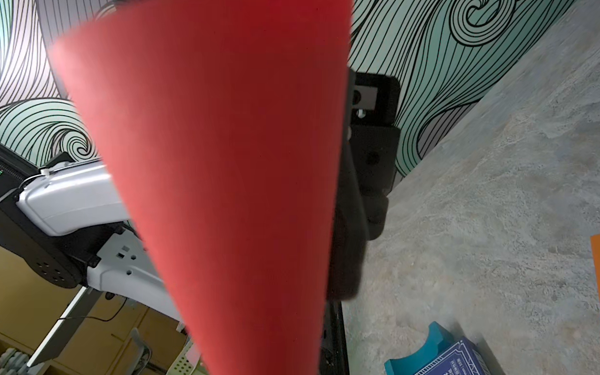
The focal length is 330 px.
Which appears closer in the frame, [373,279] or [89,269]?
[89,269]

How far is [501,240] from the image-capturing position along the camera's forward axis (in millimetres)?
360

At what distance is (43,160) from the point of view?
70.0 cm

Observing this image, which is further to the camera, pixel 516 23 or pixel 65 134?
pixel 65 134

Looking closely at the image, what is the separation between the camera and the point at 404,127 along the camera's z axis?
647 mm

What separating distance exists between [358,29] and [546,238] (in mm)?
422

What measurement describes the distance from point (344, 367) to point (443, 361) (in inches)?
6.92

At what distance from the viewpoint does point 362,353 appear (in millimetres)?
435

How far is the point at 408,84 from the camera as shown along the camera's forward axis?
2.022 feet

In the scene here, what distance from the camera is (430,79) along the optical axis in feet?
2.008

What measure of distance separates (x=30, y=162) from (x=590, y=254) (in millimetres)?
947

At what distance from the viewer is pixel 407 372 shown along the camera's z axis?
34.1 cm

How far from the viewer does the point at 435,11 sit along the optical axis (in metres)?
0.569

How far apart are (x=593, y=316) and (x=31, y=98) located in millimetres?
899

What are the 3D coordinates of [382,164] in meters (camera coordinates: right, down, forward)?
(0.038, -0.010, 0.153)

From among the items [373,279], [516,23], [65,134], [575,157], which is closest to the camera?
[575,157]

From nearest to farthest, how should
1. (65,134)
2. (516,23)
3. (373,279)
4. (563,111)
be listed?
1. (563,111)
2. (373,279)
3. (516,23)
4. (65,134)

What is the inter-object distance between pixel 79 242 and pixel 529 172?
1.746 feet

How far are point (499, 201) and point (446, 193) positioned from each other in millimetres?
95

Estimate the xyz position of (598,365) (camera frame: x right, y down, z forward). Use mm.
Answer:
(211, 118, 233)

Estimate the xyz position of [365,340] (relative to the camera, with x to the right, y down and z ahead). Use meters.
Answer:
(0.090, 0.197, 0.446)

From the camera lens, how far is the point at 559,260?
0.978 ft
